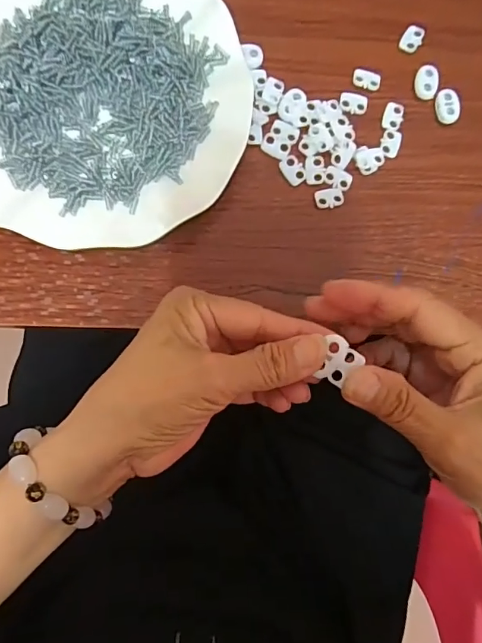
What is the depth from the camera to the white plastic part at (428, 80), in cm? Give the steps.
Edge pixels: (426, 64), (426, 101)
Actual span across the view ≈ 2.5 cm
Span in pixels = 101 - 64 = 37 px
Focal length ≈ 470 px
Depth = focal length × actual span / span in pixels = 470 × 2.5 / 37 = 31.8 cm
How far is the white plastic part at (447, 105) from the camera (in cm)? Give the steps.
Edge pixels: (447, 88), (447, 125)
Actual span across the view ≈ 2.5 cm
Span in pixels = 125 - 88 = 37 px
Depth = focal length × actual span / span in pixels = 470 × 2.5 / 37 = 31.8 cm
